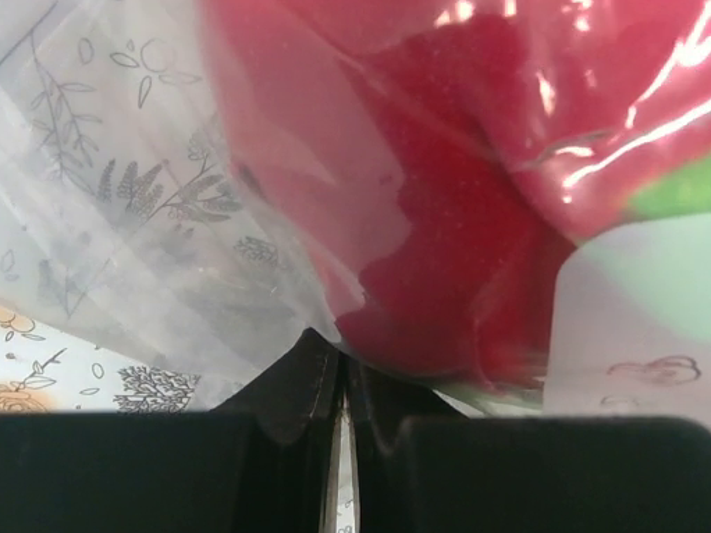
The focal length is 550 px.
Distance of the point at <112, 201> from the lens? About 0.156 m.
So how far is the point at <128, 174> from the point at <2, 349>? About 0.090 m.
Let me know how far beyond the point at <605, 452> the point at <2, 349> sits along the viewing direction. About 0.156 m.
